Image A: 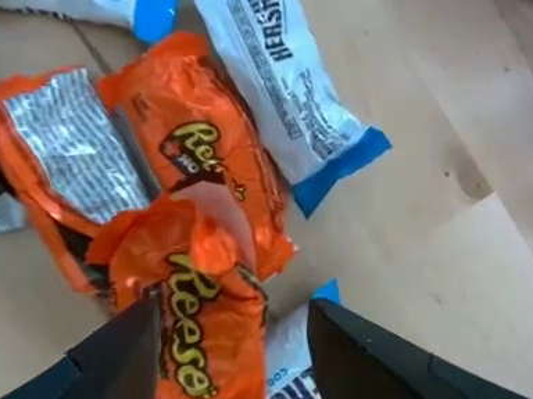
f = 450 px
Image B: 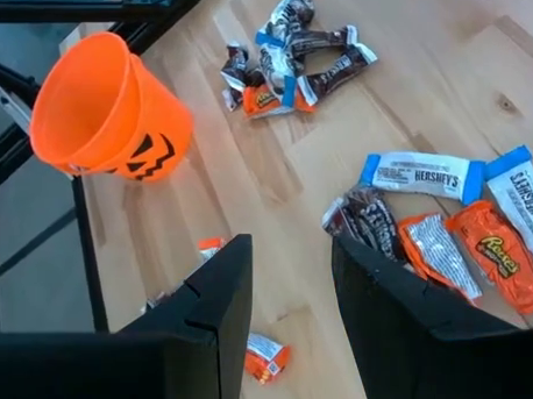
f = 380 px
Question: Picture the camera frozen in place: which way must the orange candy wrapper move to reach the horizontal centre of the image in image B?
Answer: Left.

